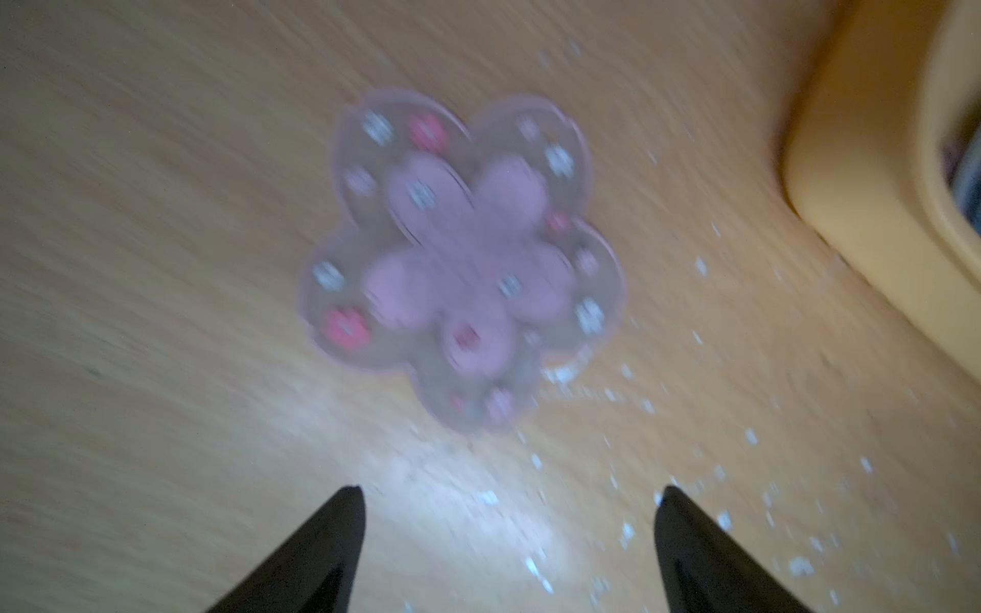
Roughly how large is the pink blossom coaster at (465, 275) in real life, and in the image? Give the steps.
Physical span ~ 15.1 cm
Opposite edges: (433, 414), (506, 99)
Apparent span = sqrt((506 - 433)**2 + (414 - 99)**2) = 323 px
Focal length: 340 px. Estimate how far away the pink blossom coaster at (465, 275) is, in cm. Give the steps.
Distance = focal length * physical span / apparent span = 340 * 15.1 / 323 = 15.9 cm
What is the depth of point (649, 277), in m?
0.19
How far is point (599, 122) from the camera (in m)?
0.18
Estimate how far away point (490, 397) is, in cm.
17.7
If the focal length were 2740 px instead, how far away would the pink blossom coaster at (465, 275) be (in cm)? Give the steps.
Distance = focal length * physical span / apparent span = 2740 * 15.1 / 323 = 128.1 cm
